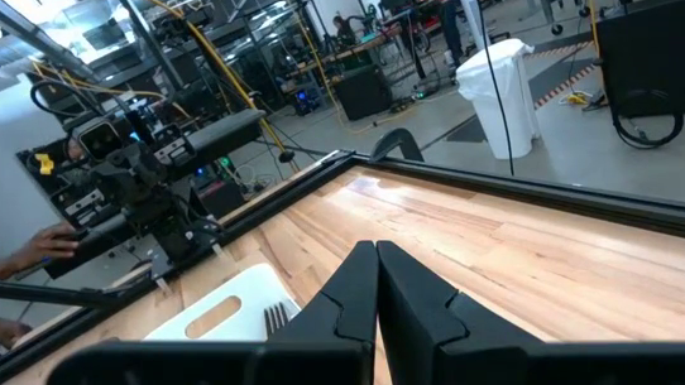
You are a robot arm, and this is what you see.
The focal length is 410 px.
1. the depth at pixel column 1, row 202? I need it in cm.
482.4cm
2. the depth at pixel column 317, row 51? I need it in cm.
508.9cm
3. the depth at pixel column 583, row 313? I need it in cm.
29.7cm
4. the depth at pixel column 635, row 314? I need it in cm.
28.0cm
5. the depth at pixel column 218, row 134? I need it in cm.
116.1cm
